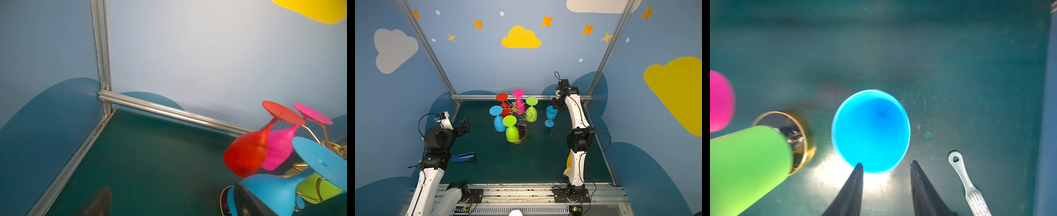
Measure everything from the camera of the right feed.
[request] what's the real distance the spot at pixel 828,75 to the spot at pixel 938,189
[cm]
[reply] 37.4
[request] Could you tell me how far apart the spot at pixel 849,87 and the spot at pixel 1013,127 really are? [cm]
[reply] 38.1
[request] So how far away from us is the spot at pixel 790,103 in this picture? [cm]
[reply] 32.0
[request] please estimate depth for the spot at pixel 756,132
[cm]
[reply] 14.8
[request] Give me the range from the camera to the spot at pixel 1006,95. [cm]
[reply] 26.7
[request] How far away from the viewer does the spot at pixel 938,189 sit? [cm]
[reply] 29.0
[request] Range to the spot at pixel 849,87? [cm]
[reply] 30.3
